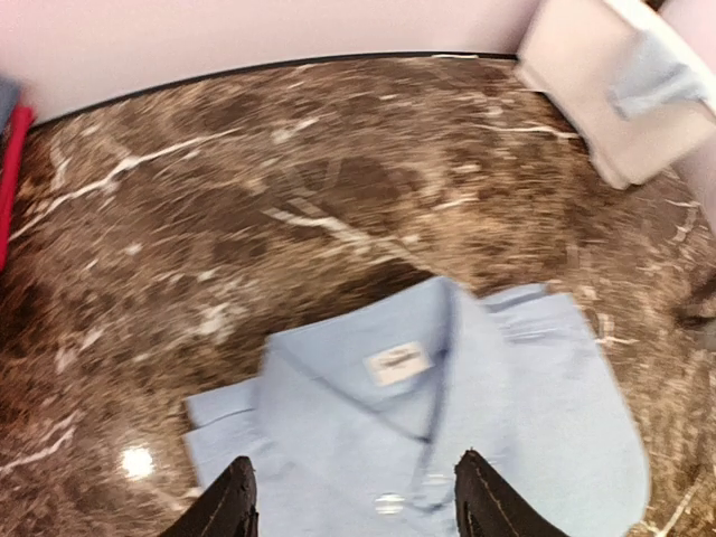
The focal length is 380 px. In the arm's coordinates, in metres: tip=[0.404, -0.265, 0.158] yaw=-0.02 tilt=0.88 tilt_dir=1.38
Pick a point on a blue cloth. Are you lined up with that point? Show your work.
Blue cloth: pixel (347, 450)
Where the gripper would land if it went straight down: (313, 457)
Offset right in the picture ~ 0.019 m
Offset up in the picture ~ 0.004 m
Picture right, in the arm's axes = (cos(yaw), sin(yaw)) = (cos(-0.02), sin(-0.02)) = (1.000, -0.020)
Picture up, in the arm's axes = (-sin(yaw), cos(yaw)) = (0.020, 1.000)
Move = offset right * picture right + offset up * picture up = 0.019 * (1.000, -0.020) + 0.004 * (0.020, 1.000) = (0.019, 0.004) m
Goal = tip + move = (0.404, -0.265) + (0.019, 0.004) = (0.423, -0.261) m
Distance to move = sqrt(0.019**2 + 0.004**2) = 0.019 m
Lined up (within 0.02 m)? 0.019 < 0.02, so yes
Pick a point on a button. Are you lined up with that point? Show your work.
Button: pixel (388, 503)
Where the gripper would land if it went straight down: (313, 457)
Offset right in the picture ~ 0.044 m
Offset up in the picture ~ -0.029 m
Picture right, in the arm's axes = (cos(yaw), sin(yaw)) = (cos(-0.02), sin(-0.02)) = (1.000, -0.020)
Picture up, in the arm's axes = (-sin(yaw), cos(yaw)) = (0.020, 1.000)
Move = offset right * picture right + offset up * picture up = 0.044 * (1.000, -0.020) + (-0.029) * (0.020, 1.000) = (0.043, -0.030) m
Goal = tip + move = (0.404, -0.265) + (0.043, -0.030) = (0.447, -0.295) m
Distance to move = sqrt(0.043**2 + (-0.030)**2) = 0.052 m
Lined up (within 0.02 m)? 0.052 >= 0.02, so no
